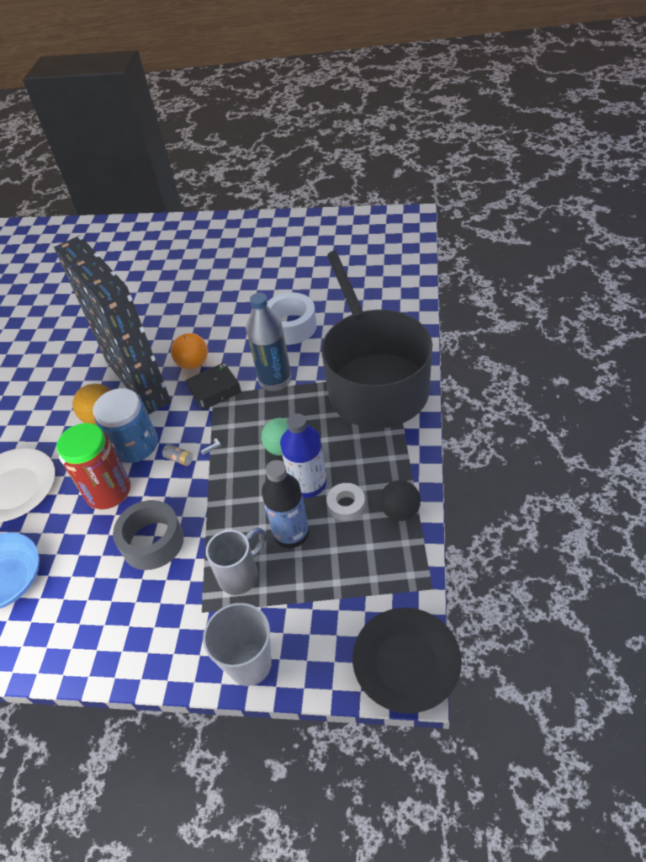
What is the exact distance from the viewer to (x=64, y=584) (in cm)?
115.0

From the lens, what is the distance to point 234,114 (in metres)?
3.495

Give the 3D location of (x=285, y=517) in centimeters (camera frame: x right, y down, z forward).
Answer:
(-5.7, 13.2, 108.2)

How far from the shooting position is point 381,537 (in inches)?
45.26

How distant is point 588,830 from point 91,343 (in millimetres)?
1423

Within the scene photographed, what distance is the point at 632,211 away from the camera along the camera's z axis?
2.678 m

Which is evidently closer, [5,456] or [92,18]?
[5,456]

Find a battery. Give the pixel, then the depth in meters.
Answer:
[177, 454], 1.271 meters

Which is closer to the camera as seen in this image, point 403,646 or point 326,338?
point 403,646

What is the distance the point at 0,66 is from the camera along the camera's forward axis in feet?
12.661

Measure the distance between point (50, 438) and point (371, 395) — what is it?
2.060 feet

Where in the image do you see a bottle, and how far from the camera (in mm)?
[267,345], 1292 mm

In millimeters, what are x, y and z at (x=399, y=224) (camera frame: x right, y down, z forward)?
(183, -497, 1702)

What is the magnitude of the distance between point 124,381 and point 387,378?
0.524m

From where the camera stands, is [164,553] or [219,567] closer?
[219,567]

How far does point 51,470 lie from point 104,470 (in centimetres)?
17.7

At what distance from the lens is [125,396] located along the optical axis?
125.0 centimetres

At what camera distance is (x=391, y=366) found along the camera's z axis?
1.391 m

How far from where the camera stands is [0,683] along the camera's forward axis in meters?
1.052
